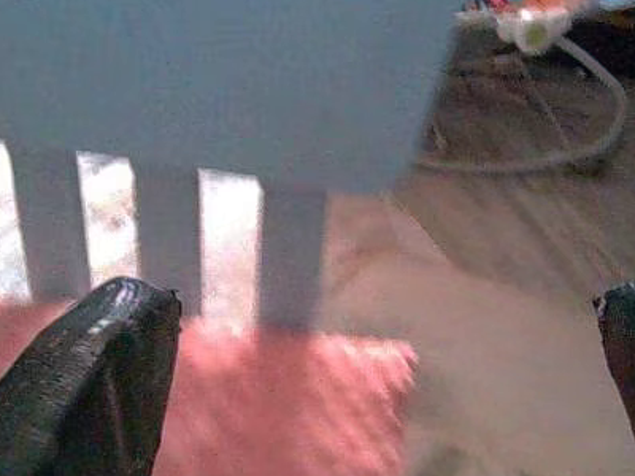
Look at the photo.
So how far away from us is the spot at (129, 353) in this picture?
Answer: 0.081 m
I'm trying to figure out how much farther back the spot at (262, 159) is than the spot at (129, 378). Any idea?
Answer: 0.323 m
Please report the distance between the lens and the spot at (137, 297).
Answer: 0.093 m
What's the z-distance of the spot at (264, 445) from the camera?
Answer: 0.366 m
